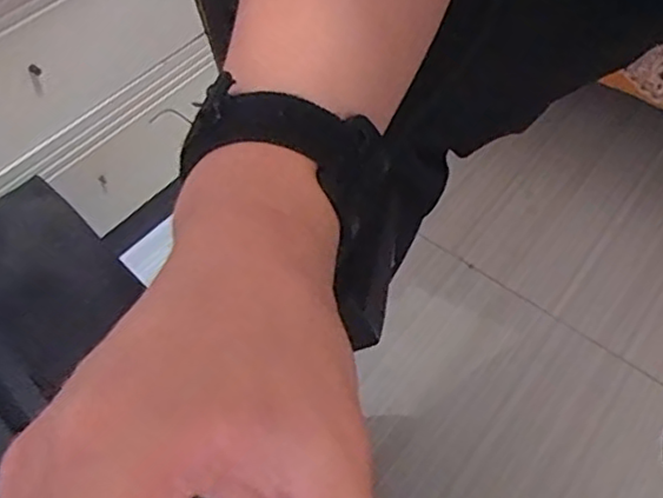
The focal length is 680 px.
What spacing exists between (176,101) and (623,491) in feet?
2.033

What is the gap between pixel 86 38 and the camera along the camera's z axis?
2.137 ft

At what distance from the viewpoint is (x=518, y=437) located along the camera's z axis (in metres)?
0.701

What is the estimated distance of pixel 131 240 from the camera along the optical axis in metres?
0.866

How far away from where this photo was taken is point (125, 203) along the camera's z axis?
2.681ft

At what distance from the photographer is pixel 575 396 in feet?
2.346

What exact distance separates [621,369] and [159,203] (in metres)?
0.566

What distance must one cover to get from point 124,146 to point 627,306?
0.591m

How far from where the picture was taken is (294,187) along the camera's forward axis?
8.35 inches

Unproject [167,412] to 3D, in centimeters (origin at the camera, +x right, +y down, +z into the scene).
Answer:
(-3.4, 3.3, 15.5)

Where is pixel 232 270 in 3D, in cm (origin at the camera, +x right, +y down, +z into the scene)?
(-2.6, 0.4, 18.8)

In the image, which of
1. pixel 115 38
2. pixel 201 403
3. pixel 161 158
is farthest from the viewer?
pixel 161 158

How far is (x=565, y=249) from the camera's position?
32.06 inches

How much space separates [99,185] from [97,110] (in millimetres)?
94

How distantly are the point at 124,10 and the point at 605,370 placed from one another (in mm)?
620

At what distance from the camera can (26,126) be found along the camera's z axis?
66.3 cm

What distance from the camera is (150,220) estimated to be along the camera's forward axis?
861 mm

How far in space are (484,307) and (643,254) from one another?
21.4 cm

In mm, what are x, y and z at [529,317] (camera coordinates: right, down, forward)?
(225, 74, 764)

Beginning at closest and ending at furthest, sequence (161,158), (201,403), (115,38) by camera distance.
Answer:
(201,403) → (115,38) → (161,158)

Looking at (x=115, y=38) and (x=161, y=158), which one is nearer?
(x=115, y=38)
